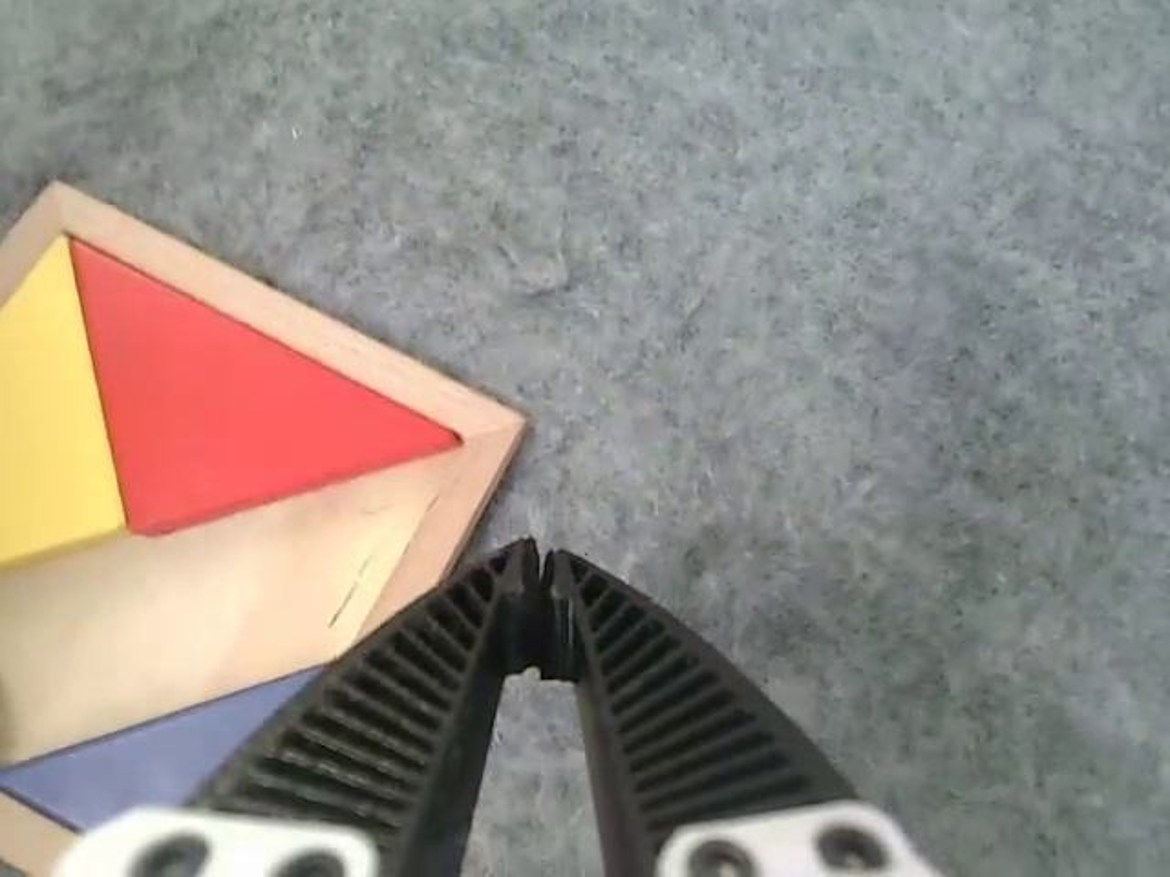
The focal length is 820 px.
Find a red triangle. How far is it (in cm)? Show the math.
Location: (225, 421)
Opposite edges: (169, 530), (268, 336)
Size in pixels = sqrt((268 - 169)^2 + (530 - 336)^2) = 218 px
True size ≈ 4.6 cm
Distance = focal length * true size / size in pixels = 820 * 4.6 / 218 = 17.3 cm
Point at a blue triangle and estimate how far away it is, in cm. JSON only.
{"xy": [156, 762], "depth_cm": 16.1}
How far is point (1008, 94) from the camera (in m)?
0.224
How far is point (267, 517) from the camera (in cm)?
17.8
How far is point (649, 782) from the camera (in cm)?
8.5
